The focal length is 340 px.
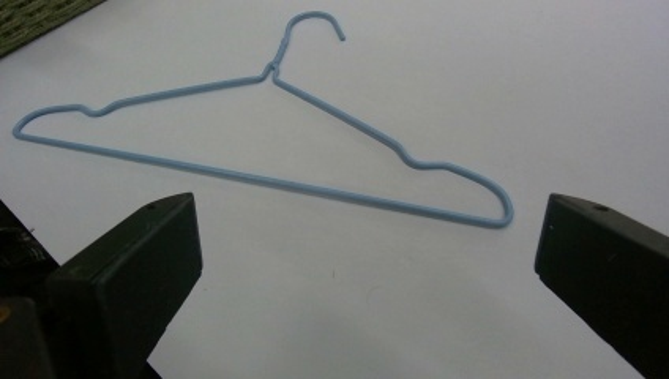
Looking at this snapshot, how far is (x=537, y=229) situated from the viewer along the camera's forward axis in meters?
0.212

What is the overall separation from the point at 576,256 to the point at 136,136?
30.0 cm

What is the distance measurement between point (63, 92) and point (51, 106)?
0.059ft

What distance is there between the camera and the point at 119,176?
0.850ft

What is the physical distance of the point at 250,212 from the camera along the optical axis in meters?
0.234

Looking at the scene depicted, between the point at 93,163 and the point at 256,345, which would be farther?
the point at 93,163

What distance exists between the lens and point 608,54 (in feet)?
0.932

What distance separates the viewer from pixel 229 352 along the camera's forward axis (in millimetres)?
189

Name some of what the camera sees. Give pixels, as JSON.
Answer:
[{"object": "hanger", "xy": [272, 73]}]

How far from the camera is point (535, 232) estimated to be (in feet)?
0.692

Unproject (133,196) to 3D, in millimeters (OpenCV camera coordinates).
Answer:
(-146, 5, 249)

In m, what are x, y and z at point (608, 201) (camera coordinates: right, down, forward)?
(0.176, 0.008, 0.218)

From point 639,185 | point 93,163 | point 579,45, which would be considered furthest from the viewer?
point 579,45

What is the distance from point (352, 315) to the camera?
0.195m

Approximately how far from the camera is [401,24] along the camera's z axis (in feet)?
1.067

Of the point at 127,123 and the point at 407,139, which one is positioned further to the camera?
the point at 127,123

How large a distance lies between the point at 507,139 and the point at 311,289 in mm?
175

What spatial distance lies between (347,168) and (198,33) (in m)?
0.225
